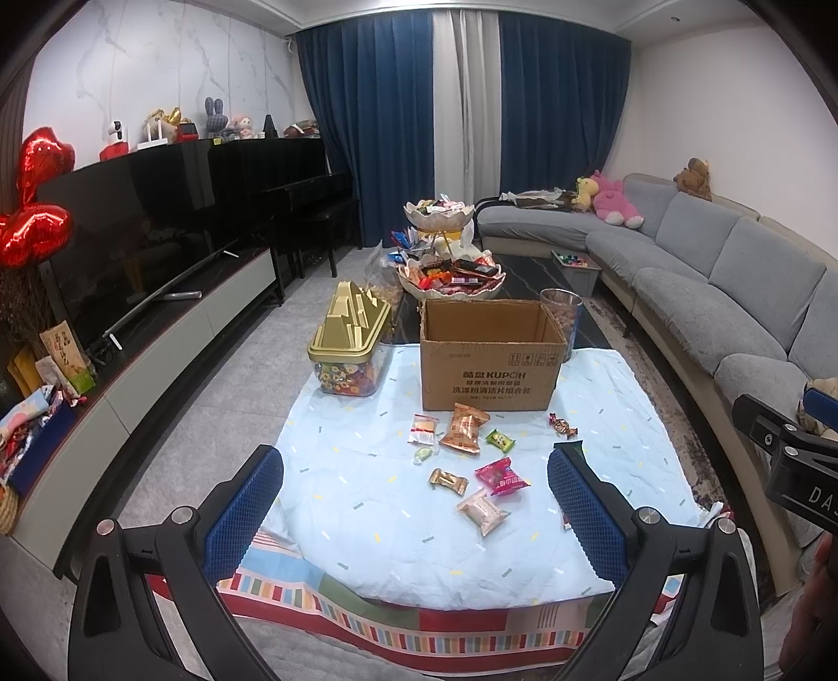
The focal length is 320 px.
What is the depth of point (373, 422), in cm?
55.6
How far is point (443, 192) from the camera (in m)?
2.523
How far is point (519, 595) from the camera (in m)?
0.298
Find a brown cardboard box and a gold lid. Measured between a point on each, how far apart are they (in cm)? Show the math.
Brown cardboard box: pixel (493, 355), depth ≈ 48.9 cm
Gold lid: pixel (350, 332), depth ≈ 56.3 cm
Offset in the image plane ≈ 23.8 cm
Depth offset = 56.3 − 48.9 = 7.4 cm
Distance = √(offset in the image plane² + depth offset²) = √(23.8² + 7.4²) = 24.9 cm
